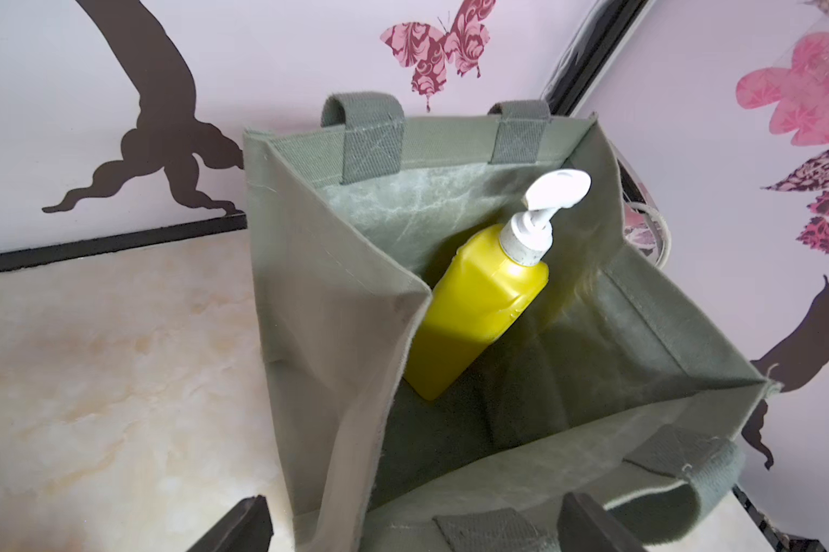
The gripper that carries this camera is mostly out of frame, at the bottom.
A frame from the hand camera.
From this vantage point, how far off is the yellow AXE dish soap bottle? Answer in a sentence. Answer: The z-distance from the camera to the yellow AXE dish soap bottle is 27.6 cm.
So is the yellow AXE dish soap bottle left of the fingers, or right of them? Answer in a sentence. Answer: In the photo, the yellow AXE dish soap bottle is found to the right of the gripper.
